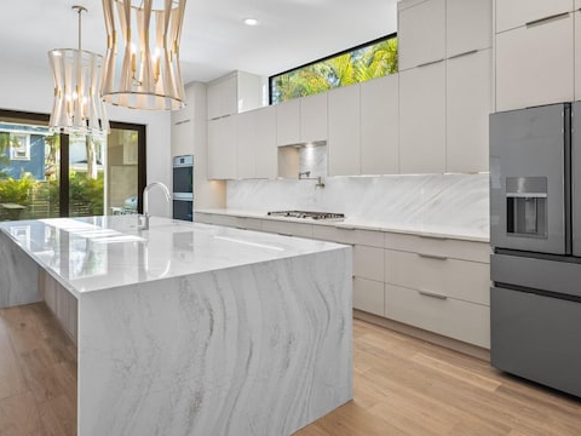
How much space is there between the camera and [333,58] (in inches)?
189

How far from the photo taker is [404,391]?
236 cm

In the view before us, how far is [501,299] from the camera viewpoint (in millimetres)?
2493

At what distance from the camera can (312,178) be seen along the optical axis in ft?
15.4

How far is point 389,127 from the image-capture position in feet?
11.8

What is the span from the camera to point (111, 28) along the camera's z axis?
2.38 m

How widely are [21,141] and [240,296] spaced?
5014 mm

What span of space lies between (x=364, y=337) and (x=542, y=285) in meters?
1.35

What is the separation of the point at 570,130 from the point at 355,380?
181 cm

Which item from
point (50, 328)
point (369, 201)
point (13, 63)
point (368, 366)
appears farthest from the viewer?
point (13, 63)

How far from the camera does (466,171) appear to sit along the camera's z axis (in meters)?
3.05

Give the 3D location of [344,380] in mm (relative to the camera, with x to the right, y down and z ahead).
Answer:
(286, 859, 2237)

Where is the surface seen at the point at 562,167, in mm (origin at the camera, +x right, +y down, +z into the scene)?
(1435, -265, 2195)

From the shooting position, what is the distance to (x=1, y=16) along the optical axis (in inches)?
146

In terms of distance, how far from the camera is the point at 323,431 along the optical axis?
6.56ft

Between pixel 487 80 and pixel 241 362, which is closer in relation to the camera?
pixel 241 362

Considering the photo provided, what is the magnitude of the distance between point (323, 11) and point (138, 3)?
4.99 feet

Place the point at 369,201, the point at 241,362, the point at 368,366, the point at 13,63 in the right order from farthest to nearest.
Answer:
the point at 13,63
the point at 369,201
the point at 368,366
the point at 241,362

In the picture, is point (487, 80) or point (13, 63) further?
point (13, 63)

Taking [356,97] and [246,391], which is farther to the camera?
[356,97]

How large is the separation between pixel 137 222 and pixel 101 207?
2.77 m

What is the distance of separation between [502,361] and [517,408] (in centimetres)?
38

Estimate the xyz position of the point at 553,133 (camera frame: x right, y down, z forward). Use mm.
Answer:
(1407, -449, 2224)
